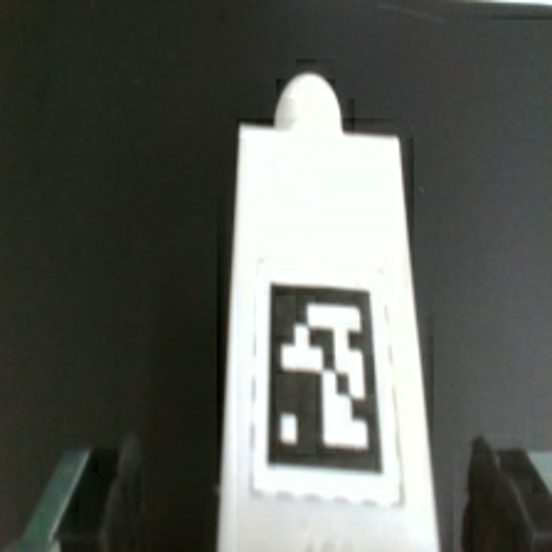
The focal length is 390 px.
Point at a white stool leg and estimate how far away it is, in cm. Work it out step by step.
Pixel: (316, 272)
Endpoints: (230, 312), (415, 312)
Size in pixels = 415 − 230 = 185 px
True size ≈ 3.5 cm
Depth = focal length × true size ÷ size in pixels = 390 × 3.5 ÷ 185 = 7.4 cm
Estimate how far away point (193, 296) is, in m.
0.11
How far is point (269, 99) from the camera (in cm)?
13.4
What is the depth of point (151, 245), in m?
0.12
